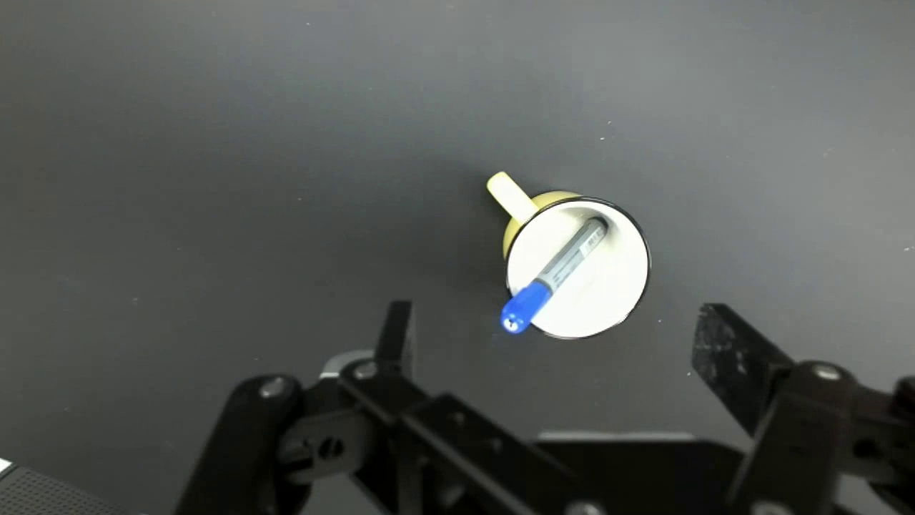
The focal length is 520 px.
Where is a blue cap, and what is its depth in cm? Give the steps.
Pixel: (532, 297)
Edge pixels: (505, 329), (542, 283)
Size in the image = √((542 − 505)² + (329 − 283)²) = 59 px
Physical size ≈ 4.1 cm
Distance from the camera = focal length × physical size ÷ size in the image = 520 × 4.1 ÷ 59 = 36.1 cm
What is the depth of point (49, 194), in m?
0.425
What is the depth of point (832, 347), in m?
0.444
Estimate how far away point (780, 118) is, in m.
0.401
